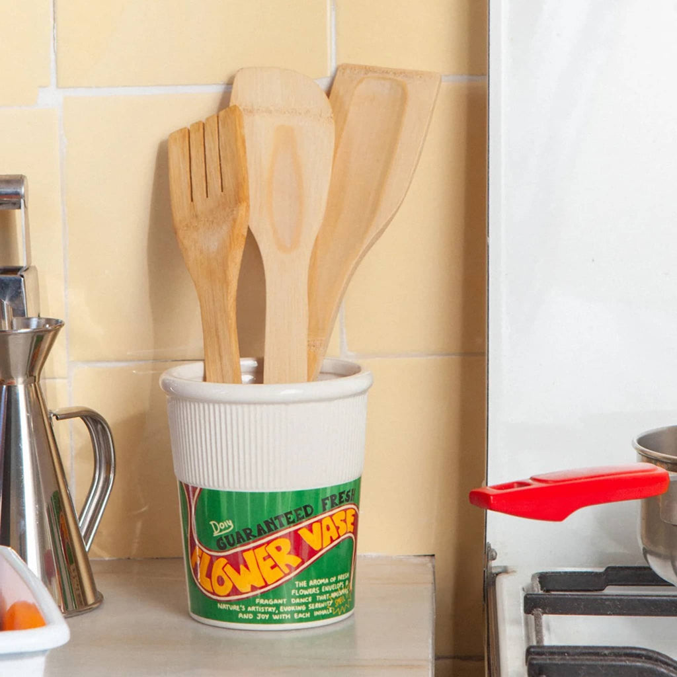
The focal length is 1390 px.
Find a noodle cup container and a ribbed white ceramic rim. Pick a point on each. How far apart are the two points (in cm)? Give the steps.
Noodle cup container: pixel (270, 494), depth ≈ 80.0 cm
Ribbed white ceramic rim: pixel (267, 394), depth ≈ 78.8 cm
Offset across the image ≈ 5.8 cm
Depth offset = 80.0 - 78.8 = 1.2 cm
Distance = sqrt(offset across the image^2 + depth offset^2) = sqrt(5.8^2 + 1.2^2) = 5.9 cm
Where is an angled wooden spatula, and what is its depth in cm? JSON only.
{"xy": [365, 180], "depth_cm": 89.1}
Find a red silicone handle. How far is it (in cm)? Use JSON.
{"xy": [572, 490], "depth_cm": 77.7}
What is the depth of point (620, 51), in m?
0.90
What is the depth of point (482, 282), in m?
0.94
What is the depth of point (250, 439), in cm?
79.7
